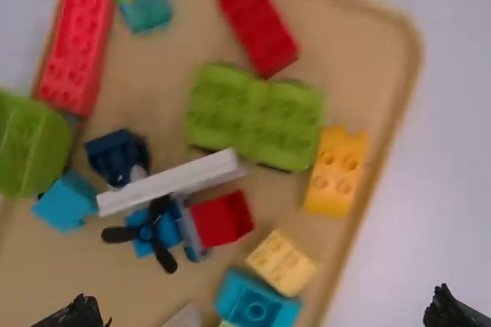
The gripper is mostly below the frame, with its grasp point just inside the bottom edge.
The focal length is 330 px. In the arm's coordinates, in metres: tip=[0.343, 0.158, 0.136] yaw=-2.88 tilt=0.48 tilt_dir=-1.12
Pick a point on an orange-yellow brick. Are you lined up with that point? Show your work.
Orange-yellow brick: pixel (335, 172)
Where the gripper would land: (279, 244)
Offset right in the image ≈ 0.041 m
Offset up in the image ≈ 0.051 m
Image right, in the arm's axes = (cos(yaw), sin(yaw)) = (cos(-2.88), sin(-2.88)) = (-0.966, -0.259)
Image up, in the arm's axes = (-sin(yaw), cos(yaw)) = (0.259, -0.966)
Move = offset right × image right + offset up × image up = 0.041 × (-0.966, -0.259) + 0.051 × (0.259, -0.966) = (-0.026, -0.060) m
New position = tip + move = (0.343, 0.158) + (-0.026, -0.060) = (0.317, 0.098) m
Length of the move = √((-0.026)² + (-0.060)²) = 0.065 m
Lined up (within 0.02 m)? 0.065 ≥ 0.02, so no
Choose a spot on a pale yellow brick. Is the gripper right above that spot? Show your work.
Pale yellow brick: pixel (282, 261)
Where the gripper would land: (279, 244)
Offset right in the image ≈ 0.003 m
Offset up in the image ≈ -0.013 m
Image right, in the arm's axes = (cos(yaw), sin(yaw)) = (cos(-2.88), sin(-2.88)) = (-0.966, -0.259)
Image up, in the arm's axes = (-sin(yaw), cos(yaw)) = (0.259, -0.966)
Move = offset right × image right + offset up × image up = 0.003 × (-0.966, -0.259) + (-0.013) × (0.259, -0.966) = (-0.006, 0.012) m
New position = tip + move = (0.343, 0.158) + (-0.006, 0.012) = (0.337, 0.170) m
Length of the move = √((-0.006)² + 0.012²) = 0.013 m
Lined up (within 0.02 m)? 0.013 < 0.02, so yes
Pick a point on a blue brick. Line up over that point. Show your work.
Blue brick: pixel (258, 306)
Where the gripper would land: (279, 244)
Offset right in the image ≈ -0.015 m
Offset up in the image ≈ -0.047 m
Image right, in the arm's axes = (cos(yaw), sin(yaw)) = (cos(-2.88), sin(-2.88)) = (-0.966, -0.259)
Image up, in the arm's axes = (-sin(yaw), cos(yaw)) = (0.259, -0.966)
Move = offset right × image right + offset up × image up = -0.015 × (-0.966, -0.259) + (-0.047) × (0.259, -0.966) = (0.002, 0.049) m
New position = tip + move = (0.343, 0.158) + (0.002, 0.049) = (0.345, 0.207) m
Length of the move = √(0.002² + 0.049²) = 0.049 m
Already lined up (within 0.02 m)? 0.049 ≥ 0.02, so no
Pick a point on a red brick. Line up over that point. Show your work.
Red brick: pixel (259, 33)
Where the gripper would land: (279, 244)
Offset right in the image ≈ -0.011 m
Offset up in the image ≈ 0.149 m
Image right, in the arm's axes = (cos(yaw), sin(yaw)) = (cos(-2.88), sin(-2.88)) = (-0.966, -0.259)
Image up, in the arm's axes = (-sin(yaw), cos(yaw)) = (0.259, -0.966)
Move = offset right × image right + offset up × image up = -0.011 × (-0.966, -0.259) + 0.149 × (0.259, -0.966) = (0.049, -0.141) m
New position = tip + move = (0.343, 0.158) + (0.049, -0.141) = (0.392, 0.017) m
Length of the move = √(0.049² + (-0.141)²) = 0.149 m
Already lined up (within 0.02 m)? 0.149 ≥ 0.02, so no
